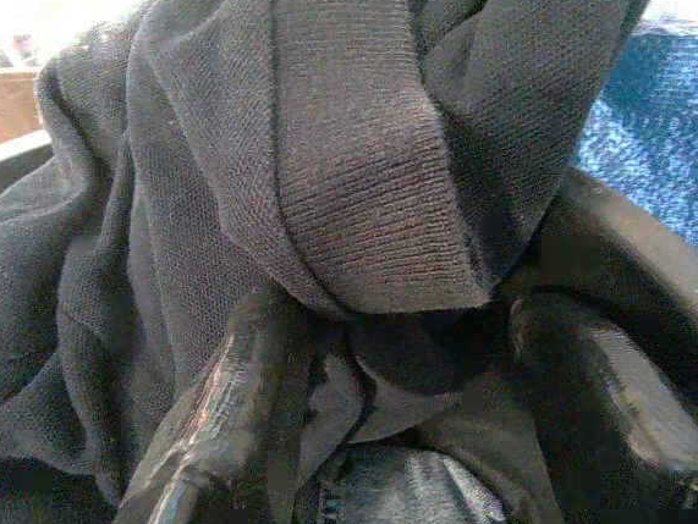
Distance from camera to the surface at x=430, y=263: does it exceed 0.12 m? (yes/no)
No

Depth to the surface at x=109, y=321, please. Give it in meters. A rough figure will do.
0.12 m from the camera.

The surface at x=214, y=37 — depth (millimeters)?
The depth is 77 mm.

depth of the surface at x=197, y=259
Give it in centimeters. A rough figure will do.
I'd say 10 cm.

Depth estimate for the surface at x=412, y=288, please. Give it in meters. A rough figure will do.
I'd say 0.07 m.

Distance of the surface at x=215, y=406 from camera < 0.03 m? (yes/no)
No

